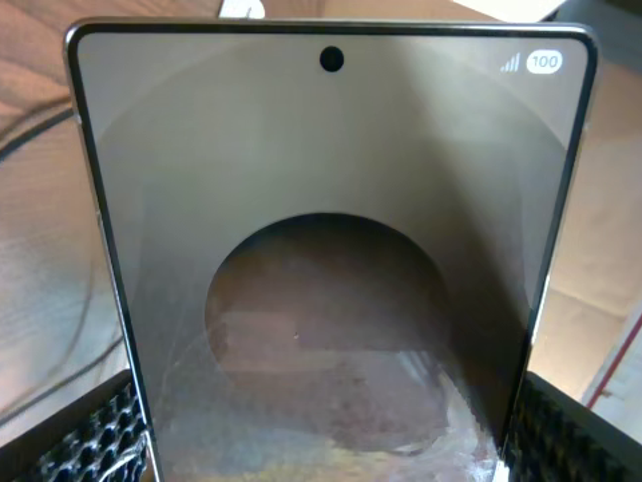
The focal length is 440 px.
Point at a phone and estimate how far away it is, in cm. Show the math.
Pixel: (332, 158)
Edge pixels: (107, 249), (551, 253)
Apparent size = sqrt((551 - 107)^2 + (253 - 249)^2) = 444 px
Actual size ≈ 8.0 cm
Depth = focal length * actual size / apparent size = 440 * 8.0 / 444 = 7.9 cm
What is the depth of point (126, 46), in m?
0.065
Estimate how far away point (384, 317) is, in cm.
8.5
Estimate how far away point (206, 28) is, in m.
0.065
